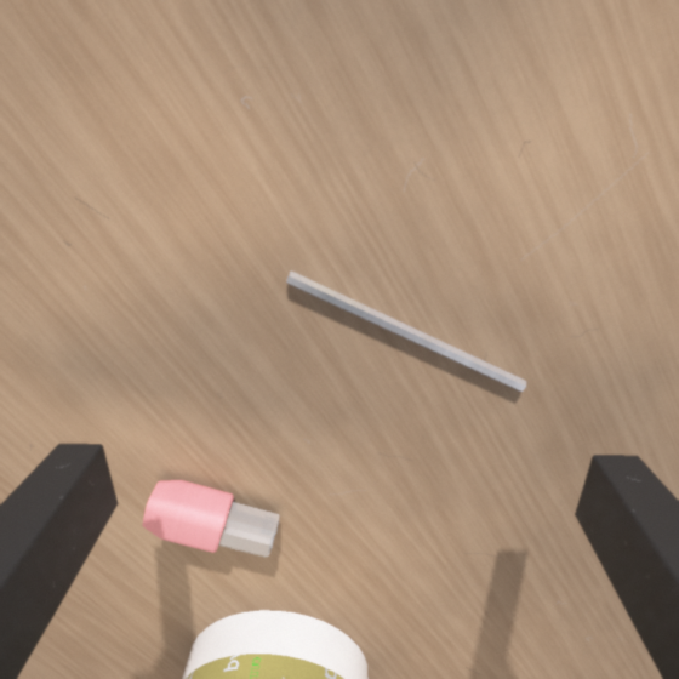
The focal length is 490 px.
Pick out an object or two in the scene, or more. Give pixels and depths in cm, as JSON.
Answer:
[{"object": "plug", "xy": [207, 519], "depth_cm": 13.8}]

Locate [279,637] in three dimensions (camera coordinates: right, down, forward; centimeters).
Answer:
(-2.0, 10.1, 16.6)

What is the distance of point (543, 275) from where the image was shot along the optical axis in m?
0.116

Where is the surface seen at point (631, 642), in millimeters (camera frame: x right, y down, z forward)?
(103, 107, 173)

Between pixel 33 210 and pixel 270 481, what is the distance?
0.312 ft

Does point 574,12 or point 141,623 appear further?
point 141,623

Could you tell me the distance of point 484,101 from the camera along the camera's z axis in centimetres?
10.0

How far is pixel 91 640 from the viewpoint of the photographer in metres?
0.187

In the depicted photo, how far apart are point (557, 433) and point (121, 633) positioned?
0.566 feet

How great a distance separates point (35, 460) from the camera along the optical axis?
0.148 m

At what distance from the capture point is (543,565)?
158 mm

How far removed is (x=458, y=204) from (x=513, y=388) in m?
0.052

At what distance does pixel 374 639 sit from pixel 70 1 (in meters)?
0.205

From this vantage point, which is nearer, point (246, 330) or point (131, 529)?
point (246, 330)

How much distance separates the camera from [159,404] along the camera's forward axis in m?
0.137

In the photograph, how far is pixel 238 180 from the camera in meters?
0.109

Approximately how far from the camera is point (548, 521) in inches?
5.90
